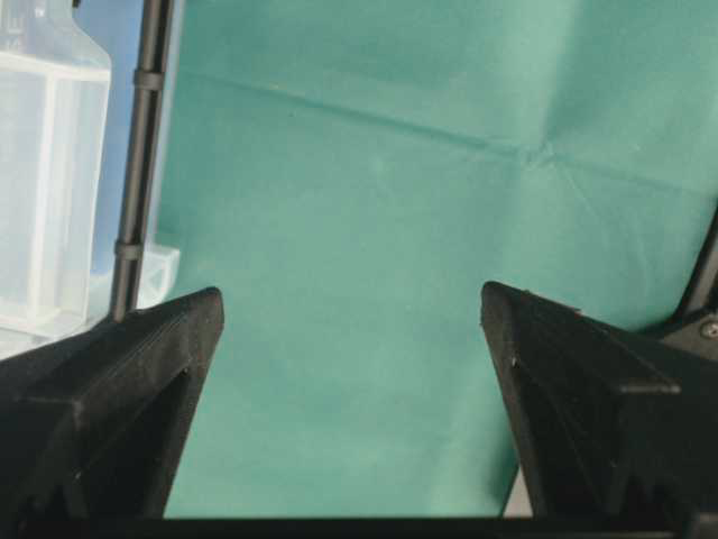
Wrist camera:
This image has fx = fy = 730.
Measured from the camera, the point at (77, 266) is 20.3 cm away.
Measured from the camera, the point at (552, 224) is 34.6 cm away.
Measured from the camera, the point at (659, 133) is 32.8 cm away.
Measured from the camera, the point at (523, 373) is 13.4 cm away.
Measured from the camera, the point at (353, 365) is 37.7 cm away.
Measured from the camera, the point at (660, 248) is 34.4 cm away.
